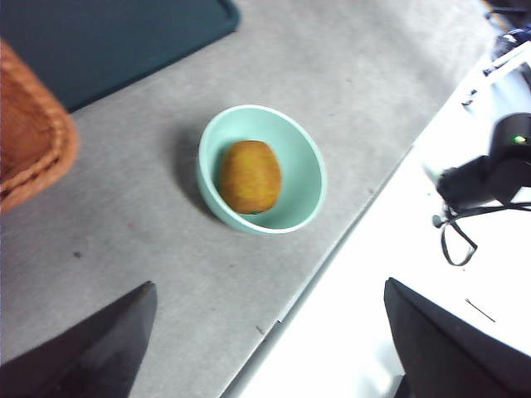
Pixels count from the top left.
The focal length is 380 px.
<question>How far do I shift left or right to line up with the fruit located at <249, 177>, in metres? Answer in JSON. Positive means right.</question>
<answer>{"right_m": -0.021}</answer>
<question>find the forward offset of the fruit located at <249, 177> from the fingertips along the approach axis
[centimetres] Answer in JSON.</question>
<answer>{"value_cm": 20.7}</answer>
